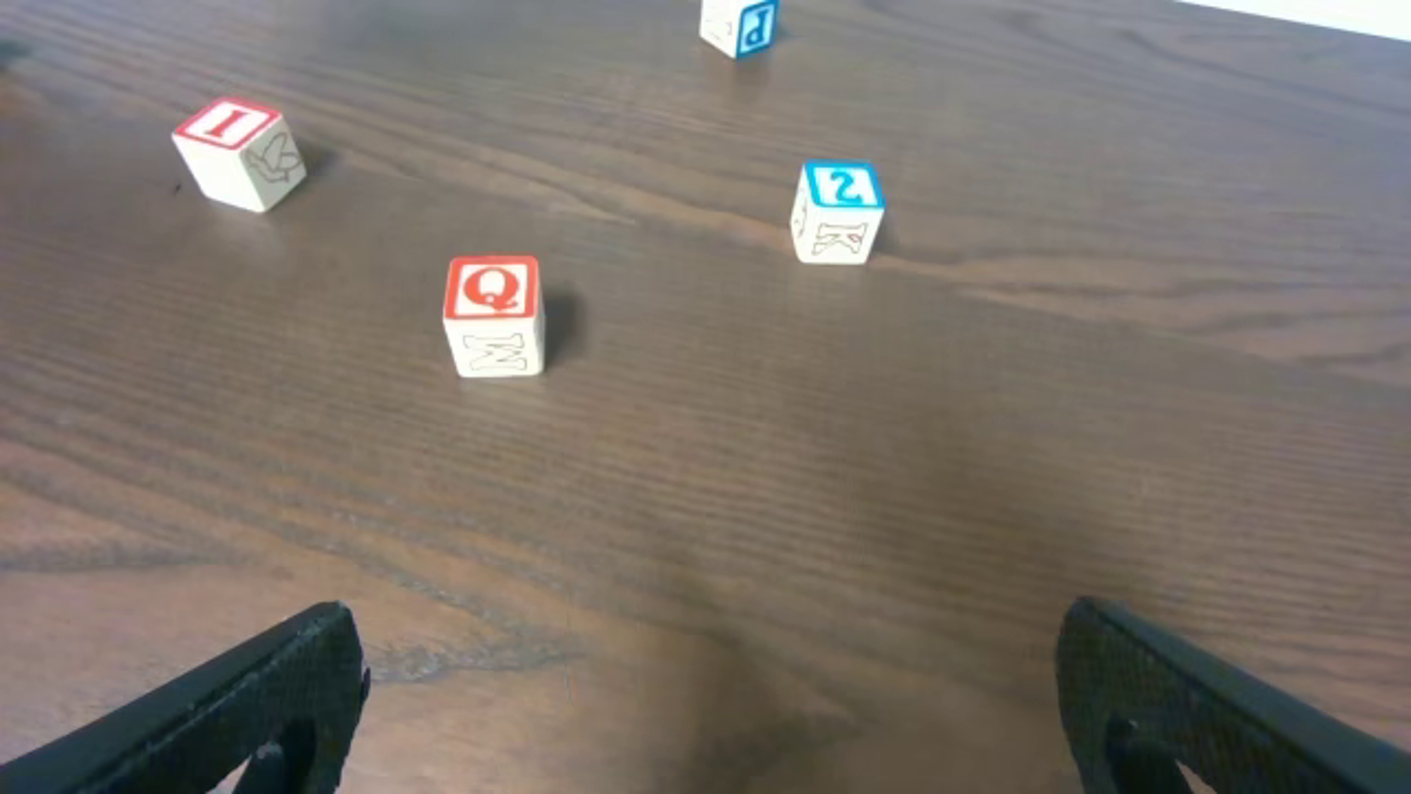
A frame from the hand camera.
[request] Any idea how wide the cube near (232,140) is? Measure in centimeters.
[reply] Approx. 4.4 centimeters
[request] Give me the depth of the cube near (232,140). Measure in centimeters.
[reply] Approx. 27.7 centimeters
